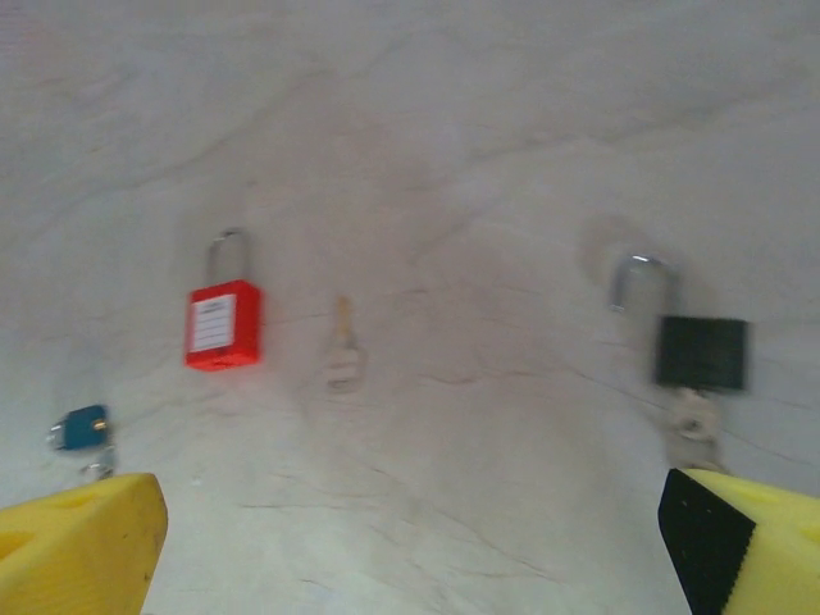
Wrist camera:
(1) Nudging the red padlock at (x=224, y=323) sideways with fingers on its right side in the camera's view: away from the gripper or toward the gripper?
Solution: Away from the gripper
(2) From the camera's view, a person staring at the red padlock at (x=224, y=323) hears 'look at the black padlock at (x=701, y=352)'. Which way do they turn, right or left?
Solution: Right
(3) If a vertical line is drawn on the image halfway between the small blue padlock at (x=82, y=427) and the black padlock at (x=701, y=352), is the black padlock at (x=701, y=352) to its right or left?
Solution: Right
(4) If a visual-servo error is the small blue padlock at (x=82, y=427)'s pixel position minus the loose silver key at (x=342, y=352)'s, does the x part of that error point right or left?
Solution: Left
(5) If you ran a tape measure from the lens to each object, which of the black padlock at (x=701, y=352) or the small blue padlock at (x=82, y=427) would give the smaller reading?
Solution: The black padlock
